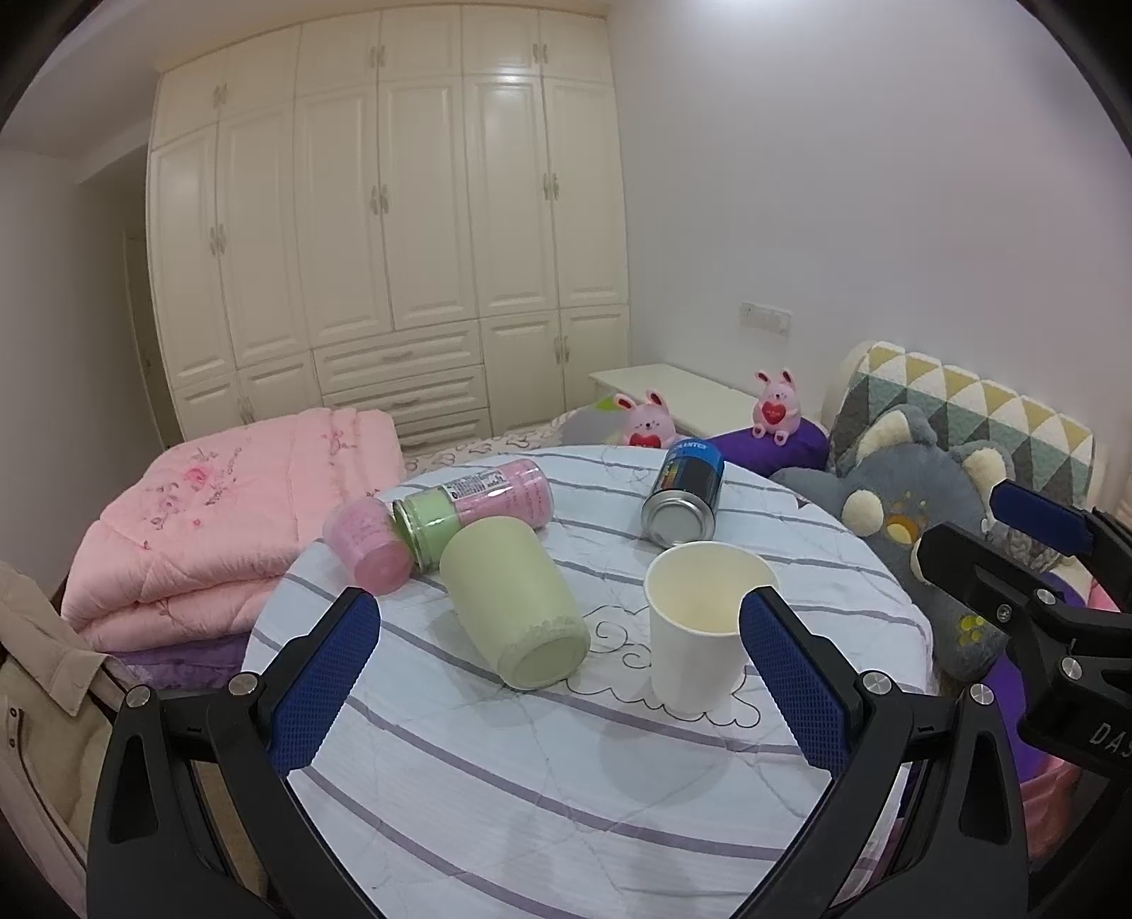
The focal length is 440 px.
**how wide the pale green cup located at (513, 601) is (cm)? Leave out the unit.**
7.0

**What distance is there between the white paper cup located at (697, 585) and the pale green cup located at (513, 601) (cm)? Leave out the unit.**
10.7

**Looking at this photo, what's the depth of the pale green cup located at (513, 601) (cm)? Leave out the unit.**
24.6

